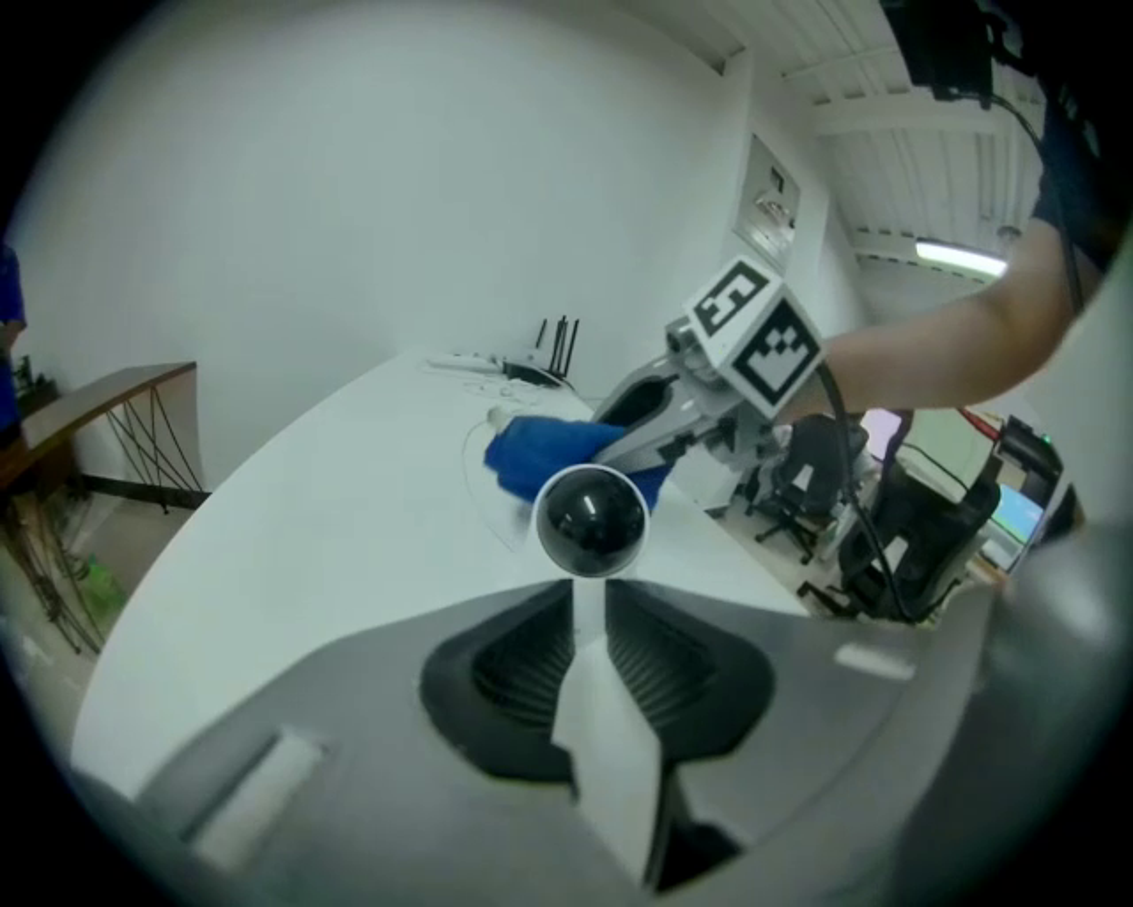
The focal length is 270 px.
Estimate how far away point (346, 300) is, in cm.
63.4
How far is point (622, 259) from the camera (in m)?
0.90
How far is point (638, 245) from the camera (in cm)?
89.0
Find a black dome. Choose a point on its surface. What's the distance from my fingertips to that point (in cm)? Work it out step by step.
Where the fingertips would meet: pixel (593, 572), depth ≈ 11.0 cm
Black dome: pixel (592, 519), depth ≈ 13.0 cm
Forward = object depth - fingertip depth = 13.0 - 11.0 = 2.0 cm
Right of the fingertips ≈ 0.0 cm
Down from the fingertips ≈ -1.8 cm
Straight-line distance = √(forward² + right² + down²) = √(2.0² + 0.0² + (-1.8)²) = 2.7 cm
